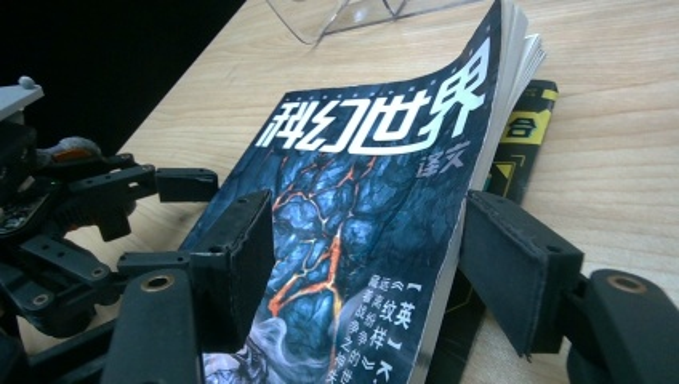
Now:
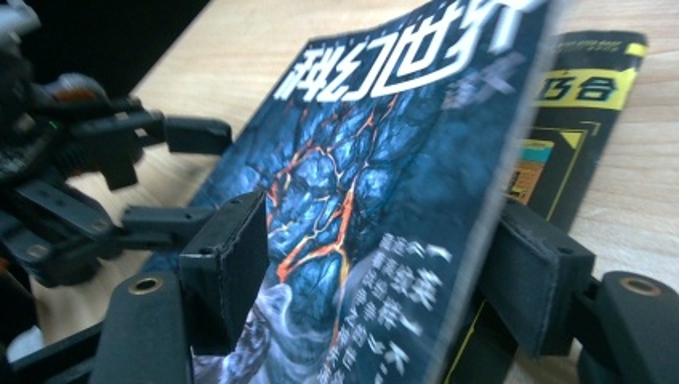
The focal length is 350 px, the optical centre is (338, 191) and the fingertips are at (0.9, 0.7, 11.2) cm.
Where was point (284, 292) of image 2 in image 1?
[278, 325]
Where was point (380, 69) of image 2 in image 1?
[355, 129]
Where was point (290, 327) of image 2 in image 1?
[287, 356]
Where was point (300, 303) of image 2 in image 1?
[295, 334]
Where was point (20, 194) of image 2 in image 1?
[23, 249]
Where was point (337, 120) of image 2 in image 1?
[316, 169]
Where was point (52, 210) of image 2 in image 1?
[53, 261]
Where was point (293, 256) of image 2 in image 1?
[284, 292]
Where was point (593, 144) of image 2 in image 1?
[521, 174]
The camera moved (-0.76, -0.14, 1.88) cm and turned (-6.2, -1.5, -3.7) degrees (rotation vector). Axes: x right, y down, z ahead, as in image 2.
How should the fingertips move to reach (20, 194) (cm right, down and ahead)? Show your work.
Same point in image 1: (23, 249)
Lens distortion: small
Corrected for the turn = (23, 249) rotated by (6.2, 1.5, 3.7) degrees = (40, 190)
Disparity in x = 40 − 20 = 20 px
Pixels from centre = 40 − 338 = -298 px
Depth = (focal length × move right − pixels from centre × move ahead) / disparity = (350 × (-0.76) − (-298) × 1.88) / 20 = (-266 − (-560.24)) / 20 = 294.24 / 20 = 14.7 cm
Right of the camera ≈ -13.6 cm
Down from the camera ≈ 0.1 cm
Offset = (right, down, depth) − fingertips = (-13.6, 0.1, 14.7) − (0.9, 0.7, 11.2) = (-14.5, -0.6, 3.5) cm
Between the fingers? no
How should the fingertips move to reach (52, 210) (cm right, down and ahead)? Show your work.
Same point in image 1: (53, 261)
Lens distortion: small
Corrected for the turn = (53, 261) rotated by (6.2, 1.5, 3.7) degrees = (69, 204)
Disparity in x = 69 − 52 = 17 px
Pixels from centre = 69 − 338 = -269 px
Depth = (focal length × move right − pixels from centre × move ahead) / disparity = (350 × (-0.76) − (-269) × 1.88) / 17 = (-266 − (-505.72)) / 17 = 239.72 / 17 = 14.1 cm
Right of the camera ≈ -11.7 cm
Down from the camera ≈ 0.8 cm
Offset = (right, down, depth) − fingertips = (-11.7, 0.8, 14.1) − (0.9, 0.7, 11.2) = (-12.6, 0.1, 2.9) cm
Between the fingers? no
